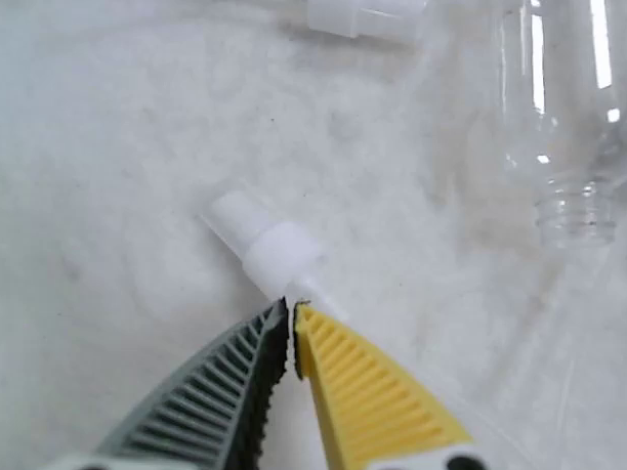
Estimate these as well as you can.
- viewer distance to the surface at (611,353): 5 in
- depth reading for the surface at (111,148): 7 in
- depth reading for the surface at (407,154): 6 in
